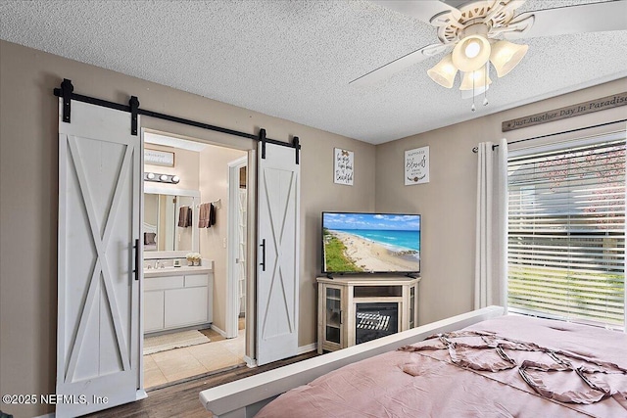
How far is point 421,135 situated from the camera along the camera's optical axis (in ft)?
13.2

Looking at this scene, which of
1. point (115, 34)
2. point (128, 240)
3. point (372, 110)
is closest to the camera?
point (115, 34)

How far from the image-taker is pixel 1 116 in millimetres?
2166

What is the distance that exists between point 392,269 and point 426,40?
239cm

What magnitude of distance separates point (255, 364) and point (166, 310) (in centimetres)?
159

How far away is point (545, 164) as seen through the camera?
9.81 feet

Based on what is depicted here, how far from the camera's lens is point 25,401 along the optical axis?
221 cm

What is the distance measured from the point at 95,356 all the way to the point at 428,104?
3.38 m

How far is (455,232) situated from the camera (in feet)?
11.8

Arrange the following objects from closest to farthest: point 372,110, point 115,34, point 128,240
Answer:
point 115,34 < point 128,240 < point 372,110

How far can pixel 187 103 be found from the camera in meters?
2.96

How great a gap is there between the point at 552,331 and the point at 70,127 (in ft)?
11.1

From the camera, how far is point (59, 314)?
2295 millimetres

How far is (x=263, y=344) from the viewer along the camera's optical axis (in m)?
3.38

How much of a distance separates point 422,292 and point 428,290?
0.08 m

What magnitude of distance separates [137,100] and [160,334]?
2.95 meters

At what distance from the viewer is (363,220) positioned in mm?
3795

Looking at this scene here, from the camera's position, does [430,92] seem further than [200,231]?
No

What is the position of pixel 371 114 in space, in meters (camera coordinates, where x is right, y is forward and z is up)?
(0.59, 3.46, 0.96)

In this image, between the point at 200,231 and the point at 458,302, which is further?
the point at 200,231

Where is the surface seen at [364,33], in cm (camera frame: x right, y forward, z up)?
(31, 204, 105)

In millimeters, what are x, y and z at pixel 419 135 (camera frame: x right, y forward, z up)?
(1259, 4059, 870)
